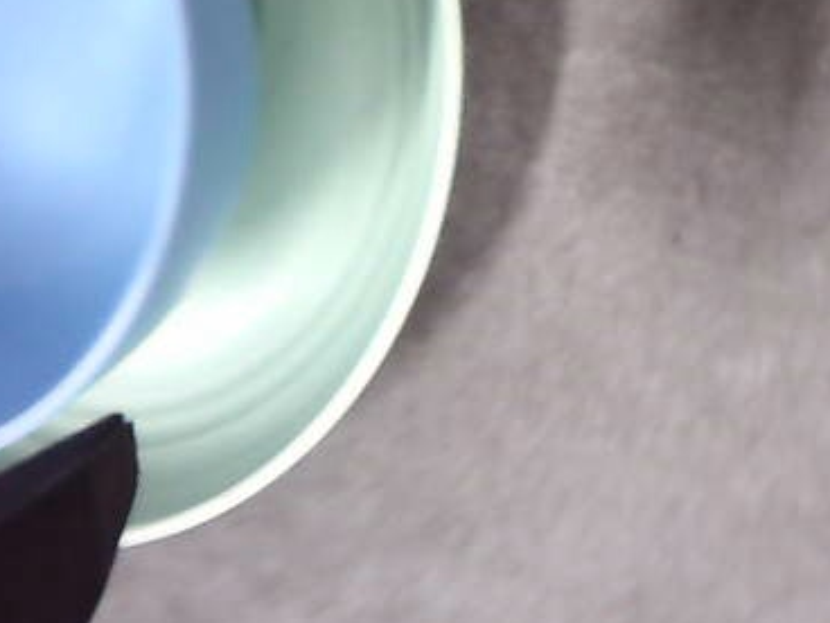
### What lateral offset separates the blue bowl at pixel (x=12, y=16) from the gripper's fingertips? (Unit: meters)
0.112 m to the left

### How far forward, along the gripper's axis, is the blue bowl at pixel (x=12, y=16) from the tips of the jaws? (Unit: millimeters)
~124 mm

